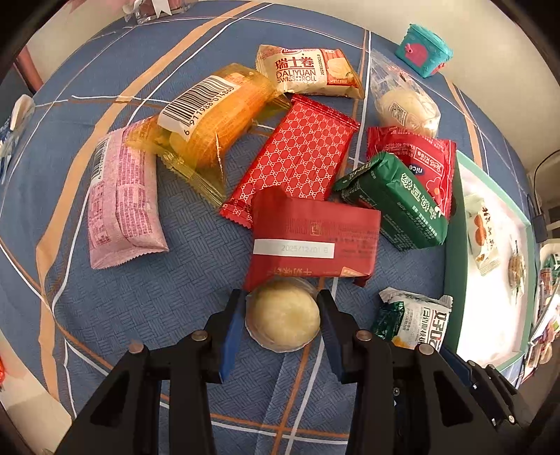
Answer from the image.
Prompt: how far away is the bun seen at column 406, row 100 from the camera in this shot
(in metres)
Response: 0.115 metres or so.

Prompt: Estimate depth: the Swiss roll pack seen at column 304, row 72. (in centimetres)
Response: 13.5 centimetres.

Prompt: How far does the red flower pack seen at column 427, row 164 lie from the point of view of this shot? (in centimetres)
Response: Estimated at 11.6 centimetres.

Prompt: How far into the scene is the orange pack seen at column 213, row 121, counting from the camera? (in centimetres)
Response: About 9.5 centimetres.

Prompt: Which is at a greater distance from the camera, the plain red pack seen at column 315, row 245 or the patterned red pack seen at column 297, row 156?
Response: It's the patterned red pack.

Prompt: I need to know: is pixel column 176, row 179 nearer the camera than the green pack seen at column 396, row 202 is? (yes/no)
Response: no

